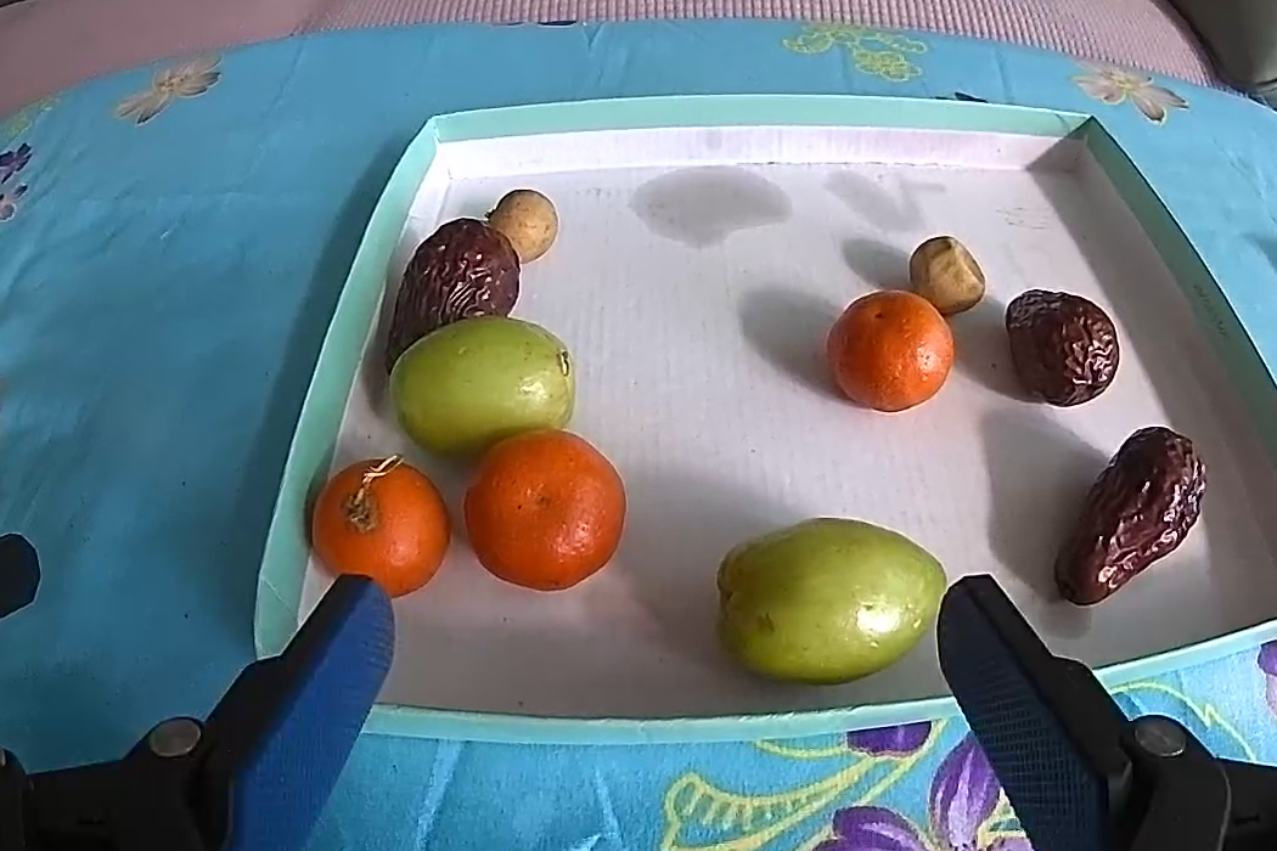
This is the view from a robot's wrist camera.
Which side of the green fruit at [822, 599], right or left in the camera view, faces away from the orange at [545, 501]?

right

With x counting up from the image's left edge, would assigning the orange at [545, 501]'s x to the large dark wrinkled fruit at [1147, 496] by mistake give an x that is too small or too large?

too small

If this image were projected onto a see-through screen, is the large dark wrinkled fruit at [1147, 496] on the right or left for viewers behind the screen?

left

